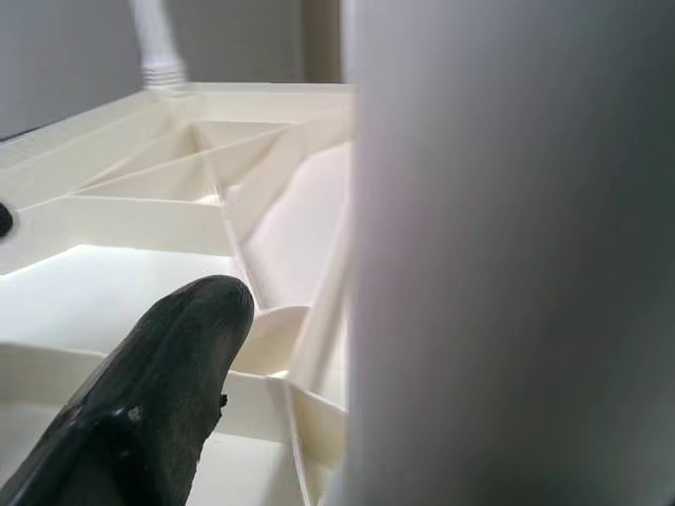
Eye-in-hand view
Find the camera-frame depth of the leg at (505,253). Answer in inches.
about 2.1 inches
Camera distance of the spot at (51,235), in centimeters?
about 23.2 centimeters
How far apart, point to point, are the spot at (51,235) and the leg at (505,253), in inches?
about 9.9 inches
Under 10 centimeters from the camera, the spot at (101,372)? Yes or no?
yes
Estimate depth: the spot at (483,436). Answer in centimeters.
about 6.2 centimeters
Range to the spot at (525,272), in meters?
about 0.053 meters
